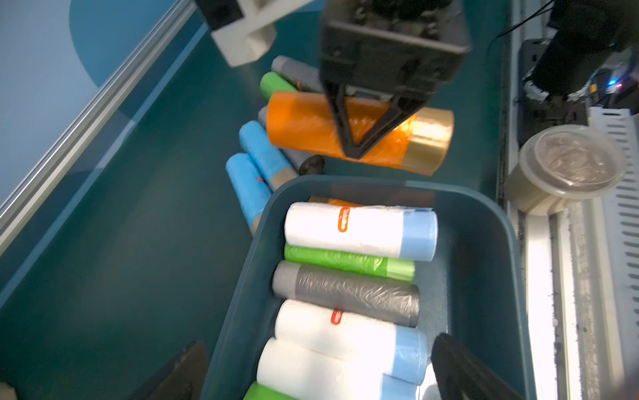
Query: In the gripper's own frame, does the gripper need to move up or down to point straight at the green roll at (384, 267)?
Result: In the tool frame, pointing straight at the green roll at (384, 267) requires the gripper to move down.
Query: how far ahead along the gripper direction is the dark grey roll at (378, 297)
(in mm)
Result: Only counting the approach direction, the dark grey roll at (378, 297) is forward of the fingertip plane by 102mm.
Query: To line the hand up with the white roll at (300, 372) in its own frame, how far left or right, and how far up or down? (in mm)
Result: Aligning the claw with the white roll at (300, 372) in the end effector's frame takes 13mm to the left and 133mm down.
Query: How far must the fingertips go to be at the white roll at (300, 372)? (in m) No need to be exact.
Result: The separation between the fingertips and the white roll at (300, 372) measures 0.15m.
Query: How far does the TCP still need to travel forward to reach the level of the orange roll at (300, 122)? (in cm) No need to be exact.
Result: Depth-wise, along the approach, the orange roll at (300, 122) lies in front of the fingers by 14cm.
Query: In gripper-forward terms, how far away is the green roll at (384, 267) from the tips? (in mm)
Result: For the fingertips to be even with the green roll at (384, 267), the arm must advance 126mm.
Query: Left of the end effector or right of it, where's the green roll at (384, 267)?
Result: In this image, the green roll at (384, 267) sits on the gripper's right.
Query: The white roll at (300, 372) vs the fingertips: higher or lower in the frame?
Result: The white roll at (300, 372) is lower in the frame.
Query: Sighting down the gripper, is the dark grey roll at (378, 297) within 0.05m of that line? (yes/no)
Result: no
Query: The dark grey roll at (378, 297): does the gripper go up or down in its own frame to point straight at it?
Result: For pointing at the dark grey roll at (378, 297), the required vertical shift in the gripper's frame is down.
